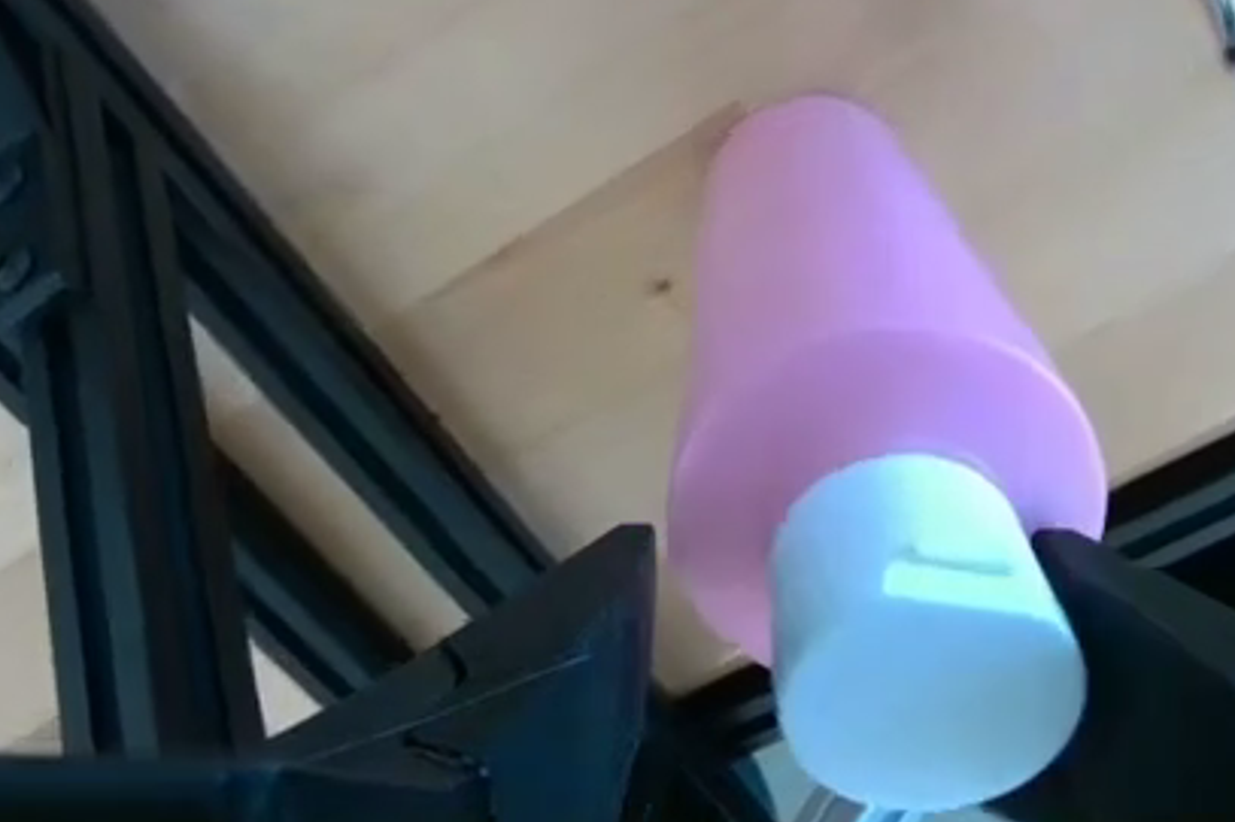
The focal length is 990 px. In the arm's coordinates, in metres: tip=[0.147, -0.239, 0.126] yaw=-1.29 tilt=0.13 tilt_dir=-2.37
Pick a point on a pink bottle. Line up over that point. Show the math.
Pink bottle: pixel (884, 453)
Spot straight below the gripper: (840, 568)
Gap right in the picture ≈ 0.004 m
Gap up in the picture ≈ 0.017 m
Picture right, in the arm's axes = (cos(yaw), sin(yaw)) = (cos(-1.29), sin(-1.29)) = (0.277, -0.961)
Picture up, in the arm's axes = (-sin(yaw), cos(yaw)) = (0.961, 0.277)
Move = gap right × picture right + gap up × picture up = 0.004 × (0.277, -0.961) + 0.017 × (0.961, 0.277) = (0.017, 0.001) m
Goal = tip + move = (0.147, -0.239) + (0.017, 0.001) = (0.164, -0.238) m
Distance to move = √(0.017² + 0.001²) = 0.017 m
Lined up before the move (within 0.02 m)? 0.017 < 0.02, so yes
